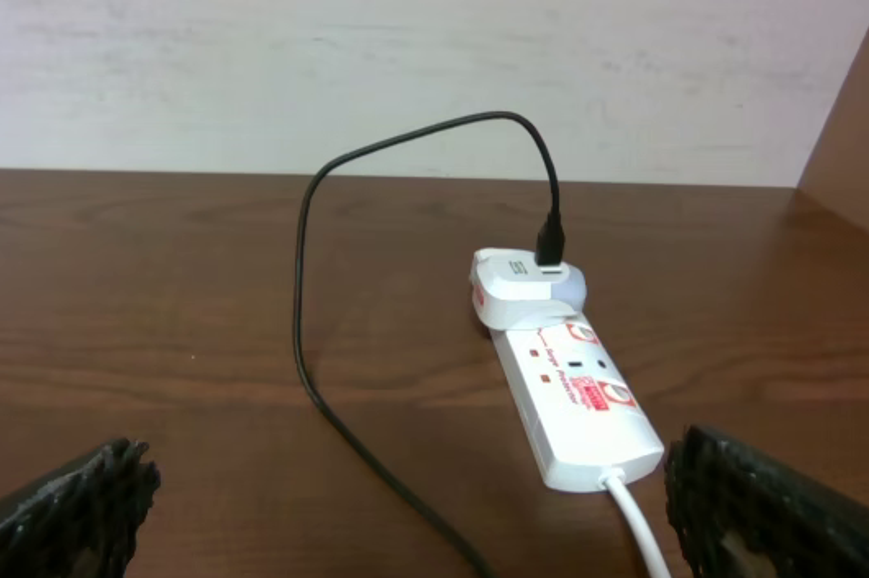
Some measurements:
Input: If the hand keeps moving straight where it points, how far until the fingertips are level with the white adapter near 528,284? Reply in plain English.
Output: Close to 239mm.
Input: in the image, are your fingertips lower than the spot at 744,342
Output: Yes.
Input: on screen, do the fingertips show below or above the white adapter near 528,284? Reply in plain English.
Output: In the shot, the fingertips are below the white adapter near 528,284.
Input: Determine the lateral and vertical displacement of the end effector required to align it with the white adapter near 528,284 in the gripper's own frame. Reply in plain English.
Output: Move 83mm right and 67mm down.
